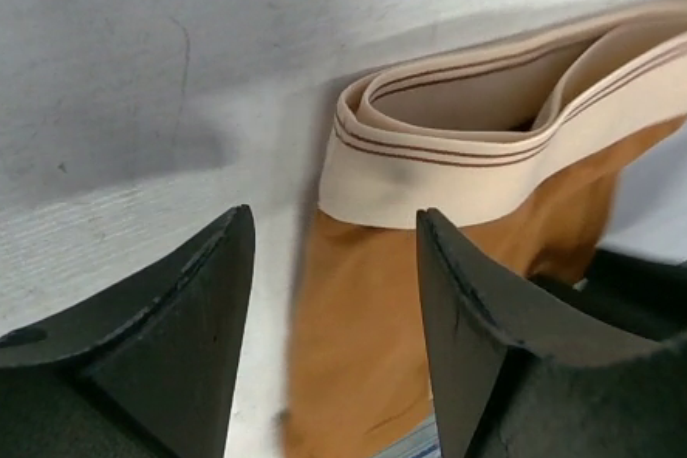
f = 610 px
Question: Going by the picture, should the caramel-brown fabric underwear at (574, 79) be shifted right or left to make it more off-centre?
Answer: right

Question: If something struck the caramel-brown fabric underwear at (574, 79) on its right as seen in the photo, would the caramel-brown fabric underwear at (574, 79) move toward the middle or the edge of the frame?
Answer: the middle

